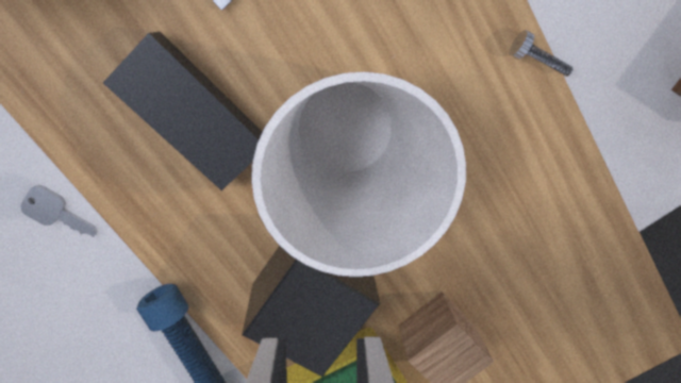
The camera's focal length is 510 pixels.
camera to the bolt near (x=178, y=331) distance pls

11.6 inches

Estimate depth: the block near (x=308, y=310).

9.9 inches

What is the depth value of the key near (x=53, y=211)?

11.1 inches

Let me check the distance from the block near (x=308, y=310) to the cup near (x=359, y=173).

3.0 inches

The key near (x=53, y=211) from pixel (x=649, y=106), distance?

13.1 inches

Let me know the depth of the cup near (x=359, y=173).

11.0 inches

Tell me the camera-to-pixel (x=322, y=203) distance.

9.6 inches

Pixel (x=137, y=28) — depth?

10.1 inches

